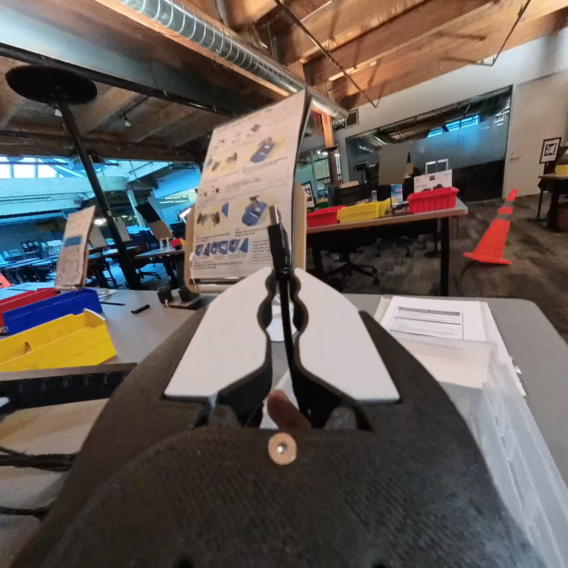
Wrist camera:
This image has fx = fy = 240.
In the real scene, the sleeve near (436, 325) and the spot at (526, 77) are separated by 7.50 meters, point to point.
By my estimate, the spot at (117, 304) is 1.10 meters from the camera.
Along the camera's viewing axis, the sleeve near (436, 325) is 0.48 meters out.
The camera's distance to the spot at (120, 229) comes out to 3.82 meters.
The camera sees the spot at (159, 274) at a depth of 4.96 meters.
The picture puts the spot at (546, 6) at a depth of 3.52 meters.
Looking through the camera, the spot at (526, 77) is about 4.74 meters away.
